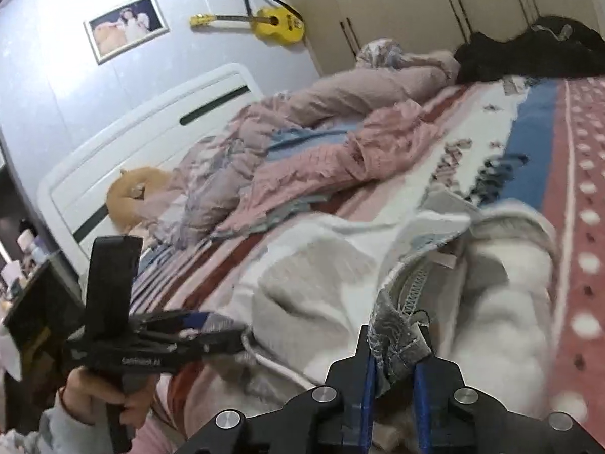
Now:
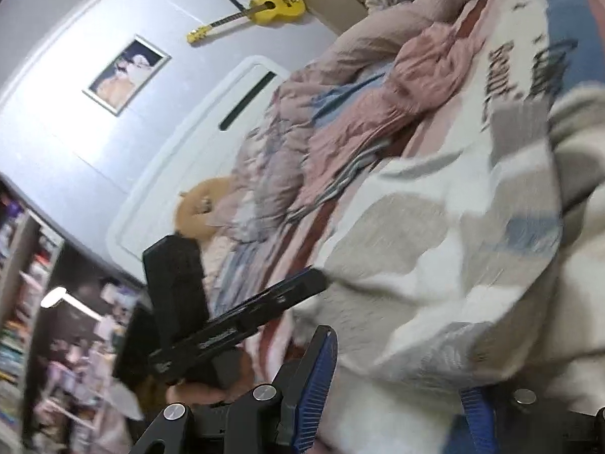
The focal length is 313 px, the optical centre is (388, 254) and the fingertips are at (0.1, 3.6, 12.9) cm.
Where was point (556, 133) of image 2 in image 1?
[475, 236]
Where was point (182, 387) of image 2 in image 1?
[85, 374]
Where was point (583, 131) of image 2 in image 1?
[498, 241]
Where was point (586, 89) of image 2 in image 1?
[514, 207]
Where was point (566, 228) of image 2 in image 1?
[461, 312]
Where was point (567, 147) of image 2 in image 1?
[479, 251]
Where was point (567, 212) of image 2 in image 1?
[465, 300]
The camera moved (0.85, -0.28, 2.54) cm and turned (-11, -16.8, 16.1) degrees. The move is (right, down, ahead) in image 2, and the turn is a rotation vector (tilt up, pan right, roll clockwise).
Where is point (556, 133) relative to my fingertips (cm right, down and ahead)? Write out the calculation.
Match in image 1: (475, 236)
Lens distortion: too large to triangulate
Estimated depth ≈ 14.1 cm
Right of the camera ≈ 9.0 cm
Down from the camera ≈ -6.5 cm
Offset = (right, down, depth) − fingertips = (9.0, -6.5, 14.1) − (0.1, 3.6, 12.9) = (8.9, -10.1, 1.2) cm
Would the fingertips close on that exact spot? no
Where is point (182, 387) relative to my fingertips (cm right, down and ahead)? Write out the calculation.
Match in image 1: (85, 374)
Lens distortion: too large to triangulate
Estimated depth ≈ 19.7 cm
Right of the camera ≈ -16.9 cm
Down from the camera ≈ 10.8 cm
Offset = (right, down, depth) − fingertips = (-16.9, 10.8, 19.7) − (0.1, 3.6, 12.9) = (-17.0, 7.2, 6.8) cm
Would the fingertips close on that exact spot? no
